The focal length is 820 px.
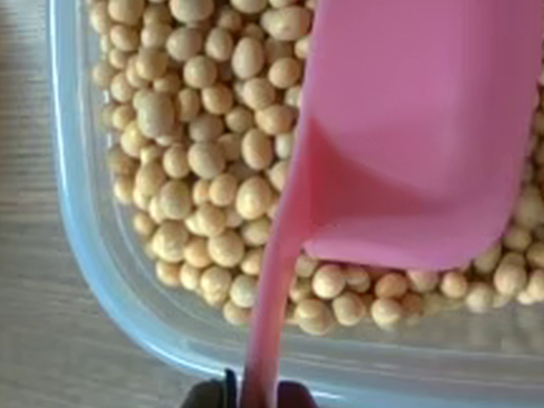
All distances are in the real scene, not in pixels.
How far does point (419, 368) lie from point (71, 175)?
8.1 cm

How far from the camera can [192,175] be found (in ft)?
0.542

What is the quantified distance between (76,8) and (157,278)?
2.33 inches

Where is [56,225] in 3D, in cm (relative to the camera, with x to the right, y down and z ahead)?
(-7.1, 0.7, 27.1)

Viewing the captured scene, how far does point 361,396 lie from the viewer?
0.515ft

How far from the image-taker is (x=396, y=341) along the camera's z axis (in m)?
0.161

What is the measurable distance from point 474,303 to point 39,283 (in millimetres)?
166

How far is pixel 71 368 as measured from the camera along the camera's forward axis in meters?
0.276

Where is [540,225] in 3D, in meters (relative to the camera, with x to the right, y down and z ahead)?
(0.052, 0.004, 0.162)

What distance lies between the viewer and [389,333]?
0.533 ft

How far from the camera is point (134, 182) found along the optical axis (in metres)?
0.171

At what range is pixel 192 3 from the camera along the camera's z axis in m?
0.158

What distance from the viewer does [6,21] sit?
26.8cm

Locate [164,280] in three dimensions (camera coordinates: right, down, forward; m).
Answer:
(-0.022, 0.016, 0.172)

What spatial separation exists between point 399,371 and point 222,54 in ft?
0.226

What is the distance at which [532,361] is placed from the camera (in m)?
0.145
